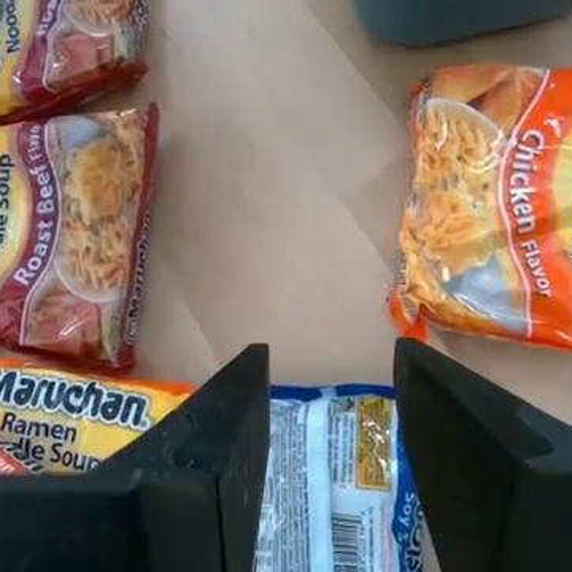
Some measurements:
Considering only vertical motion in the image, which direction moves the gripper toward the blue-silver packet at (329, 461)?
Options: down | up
down
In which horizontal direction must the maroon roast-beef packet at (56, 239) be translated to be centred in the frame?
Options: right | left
right
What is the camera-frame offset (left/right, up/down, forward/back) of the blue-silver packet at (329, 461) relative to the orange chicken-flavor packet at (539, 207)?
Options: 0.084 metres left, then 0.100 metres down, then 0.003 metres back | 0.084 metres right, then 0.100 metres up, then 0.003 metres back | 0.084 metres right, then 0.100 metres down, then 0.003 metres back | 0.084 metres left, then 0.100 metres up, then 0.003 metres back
0.084 metres left, then 0.100 metres down, then 0.003 metres back
